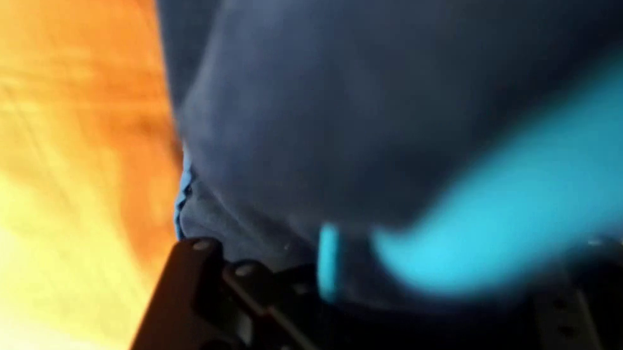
- Is the spot at column 24, row 340 further away from the camera than the spot at column 19, row 163?
- yes
- Depth to the spot at column 85, row 223, please. Measure in m.
- 0.274 meters
- Need to know if the spot at column 42, row 51 is further from the camera than the spot at column 27, row 285.
- no
